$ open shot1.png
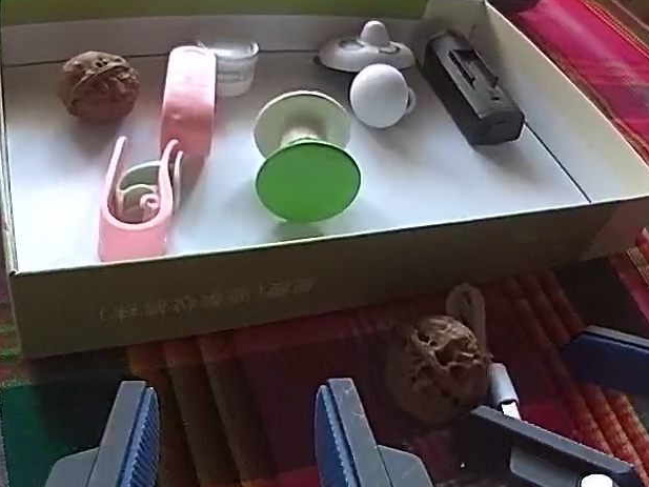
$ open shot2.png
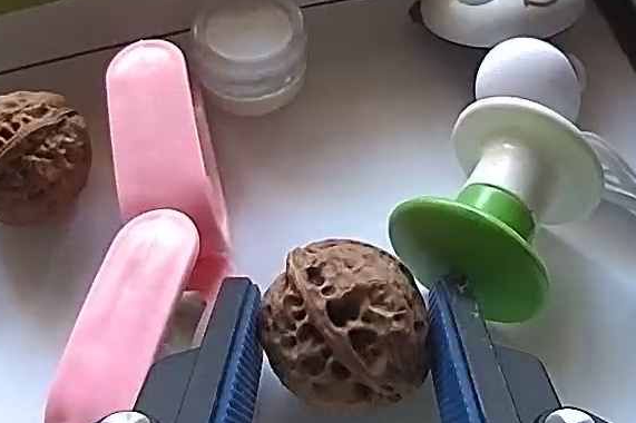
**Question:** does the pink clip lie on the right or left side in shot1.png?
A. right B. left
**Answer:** B

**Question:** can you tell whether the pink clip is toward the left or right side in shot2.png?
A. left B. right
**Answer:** A

